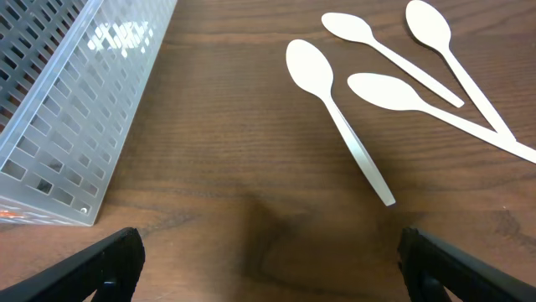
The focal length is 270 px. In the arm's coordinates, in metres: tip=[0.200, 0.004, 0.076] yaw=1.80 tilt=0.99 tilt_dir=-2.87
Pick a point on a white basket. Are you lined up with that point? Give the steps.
White basket: at (80, 44)
Going straight down, the gripper lands at: (275, 280)
Gap right in the image ≈ -0.122 m
Gap up in the image ≈ 0.131 m
Image right, in the arm's axes = (cos(yaw), sin(yaw)) = (cos(1.80), sin(1.80)) = (-0.227, 0.974)
Image up, in the arm's axes = (-sin(yaw), cos(yaw)) = (-0.974, -0.227)
Move = gap right × image right + gap up × image up = -0.122 × (-0.227, 0.974) + 0.131 × (-0.974, -0.227) = (-0.100, -0.149) m
New position = tip + move = (0.200, 0.004) + (-0.100, -0.149) = (0.100, -0.145) m
Length of the move = √((-0.100)² + (-0.149)²) = 0.179 m
Lined up (within 0.02 m)? 0.179 ≥ 0.02, so no
